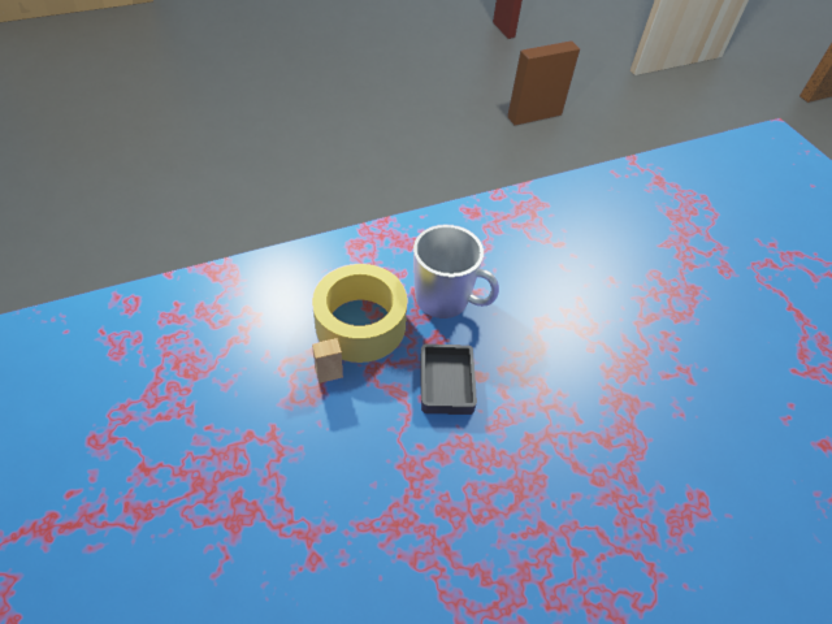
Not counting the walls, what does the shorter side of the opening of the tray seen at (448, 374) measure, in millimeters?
51
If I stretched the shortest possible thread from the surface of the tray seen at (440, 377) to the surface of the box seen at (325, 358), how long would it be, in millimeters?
87
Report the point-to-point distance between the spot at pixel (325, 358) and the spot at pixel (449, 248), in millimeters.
210
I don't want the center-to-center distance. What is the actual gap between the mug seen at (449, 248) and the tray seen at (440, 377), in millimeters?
49
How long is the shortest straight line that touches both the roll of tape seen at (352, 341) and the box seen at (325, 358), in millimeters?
6
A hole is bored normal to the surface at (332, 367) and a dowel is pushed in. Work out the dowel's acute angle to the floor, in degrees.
0
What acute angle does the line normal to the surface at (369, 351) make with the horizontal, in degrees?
0
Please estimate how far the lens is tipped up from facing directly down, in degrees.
38
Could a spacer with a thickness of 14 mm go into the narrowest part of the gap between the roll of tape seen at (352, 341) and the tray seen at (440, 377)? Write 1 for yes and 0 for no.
1
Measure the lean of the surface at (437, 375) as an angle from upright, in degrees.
90
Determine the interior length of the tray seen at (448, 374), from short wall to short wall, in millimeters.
72
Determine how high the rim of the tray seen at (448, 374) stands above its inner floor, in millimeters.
15
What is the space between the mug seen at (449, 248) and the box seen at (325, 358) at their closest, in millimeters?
120
